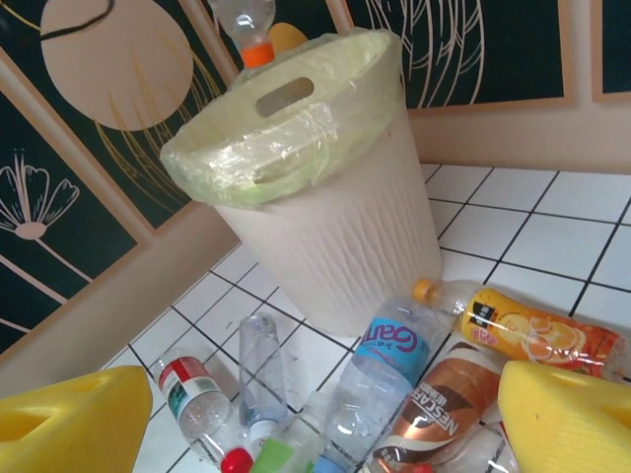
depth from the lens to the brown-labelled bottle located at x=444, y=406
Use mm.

336

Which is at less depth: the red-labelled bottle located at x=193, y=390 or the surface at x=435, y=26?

red-labelled bottle located at x=193, y=390

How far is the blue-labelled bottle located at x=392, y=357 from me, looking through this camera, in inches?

15.1

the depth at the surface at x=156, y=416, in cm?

55.0

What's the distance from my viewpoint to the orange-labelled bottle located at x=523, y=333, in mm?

354

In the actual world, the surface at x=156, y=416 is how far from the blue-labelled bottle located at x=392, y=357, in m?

0.371

